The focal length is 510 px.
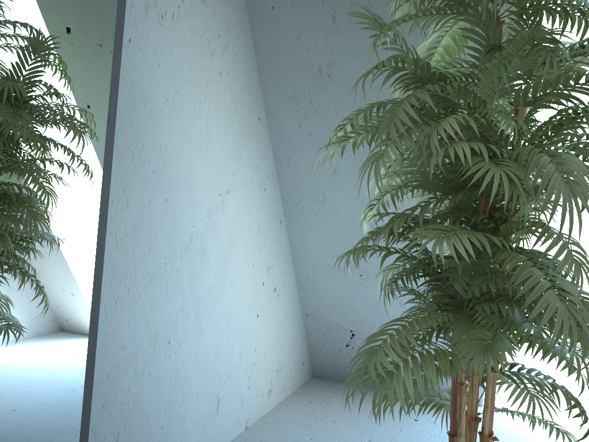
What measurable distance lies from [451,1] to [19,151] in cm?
122

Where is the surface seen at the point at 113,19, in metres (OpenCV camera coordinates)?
(-0.53, -0.59, 1.49)

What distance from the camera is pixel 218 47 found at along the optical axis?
204 cm

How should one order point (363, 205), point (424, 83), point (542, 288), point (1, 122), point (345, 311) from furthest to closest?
point (345, 311) > point (363, 205) > point (424, 83) > point (1, 122) > point (542, 288)

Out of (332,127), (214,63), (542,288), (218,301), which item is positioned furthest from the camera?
(332,127)

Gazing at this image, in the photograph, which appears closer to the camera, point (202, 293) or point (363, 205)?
point (202, 293)

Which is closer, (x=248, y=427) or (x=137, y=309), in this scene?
(x=137, y=309)

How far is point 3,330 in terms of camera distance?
47.7 inches

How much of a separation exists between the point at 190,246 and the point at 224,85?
68 centimetres

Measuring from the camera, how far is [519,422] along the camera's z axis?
2.96 metres

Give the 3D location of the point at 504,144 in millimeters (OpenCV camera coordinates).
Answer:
(567, -208, 1381)

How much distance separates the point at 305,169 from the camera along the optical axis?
263 cm

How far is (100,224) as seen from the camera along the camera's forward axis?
150cm

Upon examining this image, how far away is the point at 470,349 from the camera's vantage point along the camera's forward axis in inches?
45.0

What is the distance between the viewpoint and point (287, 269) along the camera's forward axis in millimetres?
2949

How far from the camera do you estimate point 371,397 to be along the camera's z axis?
3200mm

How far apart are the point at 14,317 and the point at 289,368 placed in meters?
2.07

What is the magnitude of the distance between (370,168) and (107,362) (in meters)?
0.98

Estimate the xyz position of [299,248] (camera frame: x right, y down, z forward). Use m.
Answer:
(0.03, 0.16, 2.95)

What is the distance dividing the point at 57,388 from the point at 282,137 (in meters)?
1.58

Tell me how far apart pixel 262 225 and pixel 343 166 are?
50 centimetres

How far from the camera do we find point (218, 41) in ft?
6.68

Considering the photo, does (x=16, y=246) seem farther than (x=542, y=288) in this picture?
Yes
